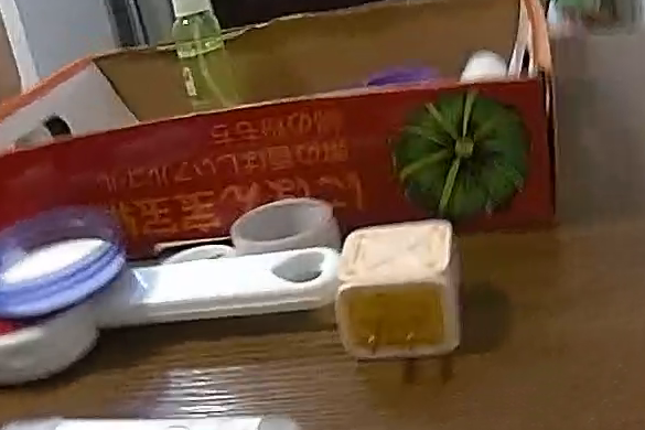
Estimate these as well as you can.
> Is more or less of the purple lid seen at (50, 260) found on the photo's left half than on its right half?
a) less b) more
b
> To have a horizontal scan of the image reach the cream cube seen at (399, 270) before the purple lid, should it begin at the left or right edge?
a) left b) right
b
